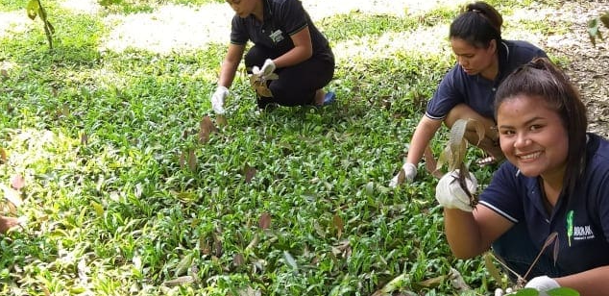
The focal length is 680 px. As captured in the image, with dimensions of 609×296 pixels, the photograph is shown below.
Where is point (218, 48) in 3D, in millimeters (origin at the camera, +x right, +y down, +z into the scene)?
(-686, -803, 5627)

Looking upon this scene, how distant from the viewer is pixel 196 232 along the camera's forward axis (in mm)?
2879

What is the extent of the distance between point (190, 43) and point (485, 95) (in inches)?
139

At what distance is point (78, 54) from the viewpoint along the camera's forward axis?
5645 millimetres

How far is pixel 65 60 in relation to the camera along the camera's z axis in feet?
18.2

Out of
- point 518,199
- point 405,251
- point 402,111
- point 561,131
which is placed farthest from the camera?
point 402,111

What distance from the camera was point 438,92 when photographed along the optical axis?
2936 mm

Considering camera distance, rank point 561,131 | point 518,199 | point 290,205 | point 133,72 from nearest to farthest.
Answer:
1. point 561,131
2. point 518,199
3. point 290,205
4. point 133,72

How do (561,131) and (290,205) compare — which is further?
(290,205)

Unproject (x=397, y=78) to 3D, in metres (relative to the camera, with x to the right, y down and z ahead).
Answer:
(0.62, -0.47, 4.55)

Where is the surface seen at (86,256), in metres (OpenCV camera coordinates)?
(-0.85, 0.42, 2.80)

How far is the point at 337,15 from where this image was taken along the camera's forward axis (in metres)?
6.49

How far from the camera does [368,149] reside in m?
3.56

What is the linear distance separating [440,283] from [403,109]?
1807 millimetres

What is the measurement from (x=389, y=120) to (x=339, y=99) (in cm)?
50

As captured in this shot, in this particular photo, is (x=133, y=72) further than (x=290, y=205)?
Yes

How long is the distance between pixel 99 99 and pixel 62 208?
4.97 ft

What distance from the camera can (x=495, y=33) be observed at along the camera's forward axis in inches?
104

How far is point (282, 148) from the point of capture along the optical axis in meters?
3.64

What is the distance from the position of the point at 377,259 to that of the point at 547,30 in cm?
351

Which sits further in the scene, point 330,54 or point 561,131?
point 330,54

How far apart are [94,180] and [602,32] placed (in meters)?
3.97

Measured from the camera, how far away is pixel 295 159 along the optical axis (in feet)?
11.4
